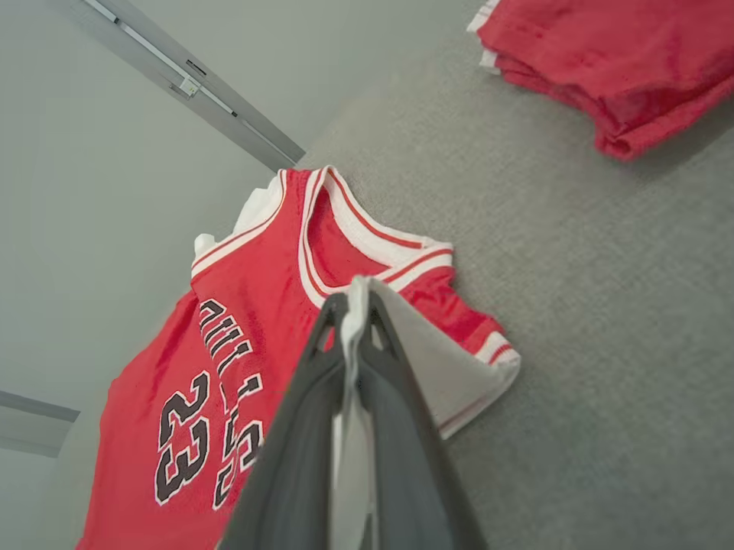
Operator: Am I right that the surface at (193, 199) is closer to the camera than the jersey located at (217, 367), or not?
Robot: no
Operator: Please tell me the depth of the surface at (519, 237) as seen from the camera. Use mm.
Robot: around 187 millimetres
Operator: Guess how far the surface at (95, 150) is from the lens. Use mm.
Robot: around 640 millimetres
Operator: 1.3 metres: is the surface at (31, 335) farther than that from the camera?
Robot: no
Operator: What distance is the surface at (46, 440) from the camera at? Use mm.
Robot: around 942 millimetres
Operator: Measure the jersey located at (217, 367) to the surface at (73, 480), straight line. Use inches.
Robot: around 12.3 inches
